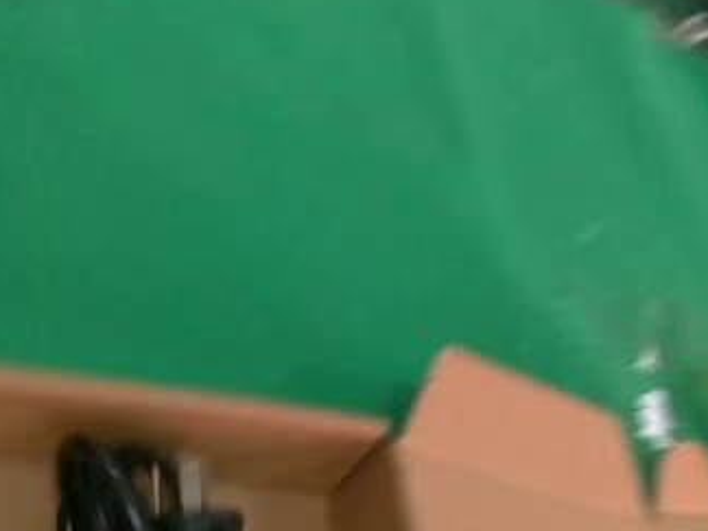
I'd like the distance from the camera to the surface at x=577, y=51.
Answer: ~26.1in.
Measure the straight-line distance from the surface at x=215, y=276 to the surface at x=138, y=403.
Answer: ~4.5in.
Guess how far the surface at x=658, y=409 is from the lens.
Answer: ~18.4in.
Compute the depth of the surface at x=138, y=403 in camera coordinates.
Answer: ~11.0in.
